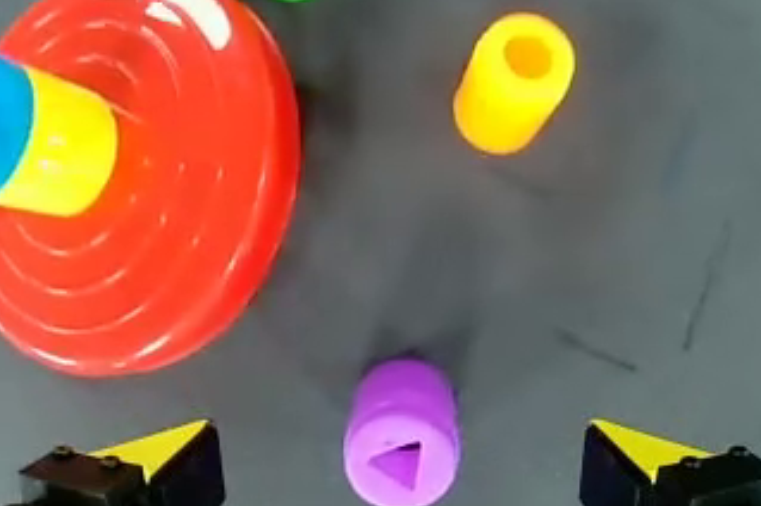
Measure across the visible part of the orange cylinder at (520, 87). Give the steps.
True size ~ 2.7 cm
Endpoints: (469, 62), (559, 107)
Size in pixels = sqrt((559 - 469)**2 + (107 - 62)**2) = 101 px
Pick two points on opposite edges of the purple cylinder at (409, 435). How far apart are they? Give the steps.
True size ~ 3.0 cm
Endpoints: (344, 435), (459, 435)
Size in pixels = 459 - 344 = 115 px
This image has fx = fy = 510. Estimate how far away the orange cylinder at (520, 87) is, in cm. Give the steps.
Depth = focal length * true size / size in pixels = 510 * 2.7 / 101 = 13.6 cm
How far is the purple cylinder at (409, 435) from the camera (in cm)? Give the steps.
Depth = focal length * true size / size in pixels = 510 * 3.0 / 115 = 13.3 cm
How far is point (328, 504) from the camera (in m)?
0.177
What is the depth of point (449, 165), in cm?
17.8
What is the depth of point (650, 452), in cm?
8.6
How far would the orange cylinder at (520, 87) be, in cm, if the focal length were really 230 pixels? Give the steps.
Depth = focal length * true size / size in pixels = 230 * 2.7 / 101 = 6.1 cm
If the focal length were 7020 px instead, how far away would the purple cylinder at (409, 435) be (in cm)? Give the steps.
Depth = focal length * true size / size in pixels = 7020 * 3.0 / 115 = 183.1 cm
